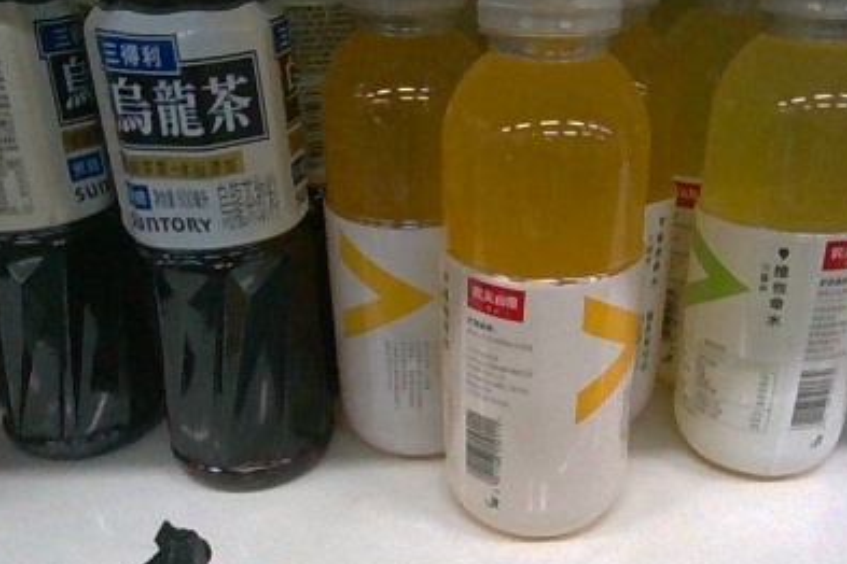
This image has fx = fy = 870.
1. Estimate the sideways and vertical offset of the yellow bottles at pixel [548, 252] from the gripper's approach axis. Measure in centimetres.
right: 0.9 cm / down: 2.9 cm
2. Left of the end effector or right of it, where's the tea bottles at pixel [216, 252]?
left
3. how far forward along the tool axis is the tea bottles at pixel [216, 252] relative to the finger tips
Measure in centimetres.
approx. 18.0 cm
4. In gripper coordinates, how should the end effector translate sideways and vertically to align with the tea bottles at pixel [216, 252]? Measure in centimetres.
left: 9.6 cm / down: 4.1 cm
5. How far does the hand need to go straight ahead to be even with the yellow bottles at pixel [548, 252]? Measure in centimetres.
approx. 15.4 cm
